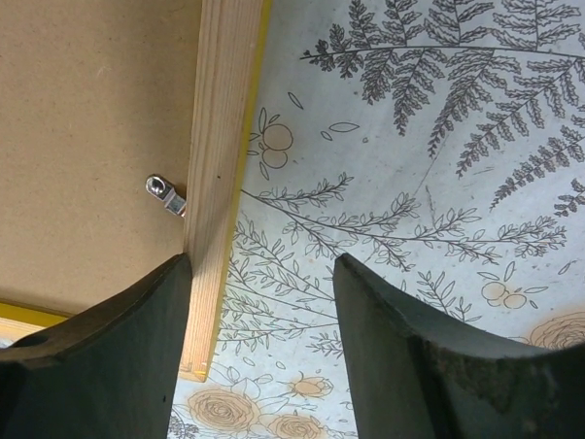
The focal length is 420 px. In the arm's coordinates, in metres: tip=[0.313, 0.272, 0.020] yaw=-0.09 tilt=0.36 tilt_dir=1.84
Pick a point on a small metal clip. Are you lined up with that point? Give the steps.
Small metal clip: at (160, 188)
Going straight down, the gripper lands at: (267, 235)
Error right in the picture ~ -0.038 m
Error up in the picture ~ 0.021 m
Picture right, in the arm's axes = (cos(yaw), sin(yaw)) = (cos(-0.09), sin(-0.09)) = (0.996, -0.090)
Picture up, in the arm's axes = (-sin(yaw), cos(yaw)) = (0.090, 0.996)
Move = error right * picture right + error up * picture up = -0.038 * (0.996, -0.090) + 0.021 * (0.090, 0.996) = (-0.036, 0.024) m
Goal = tip + move = (0.313, 0.272) + (-0.036, 0.024) = (0.277, 0.296) m
Distance to move = sqrt((-0.036)**2 + 0.024**2) = 0.043 m
Lined up (within 0.02 m)? 0.043 >= 0.02, so no
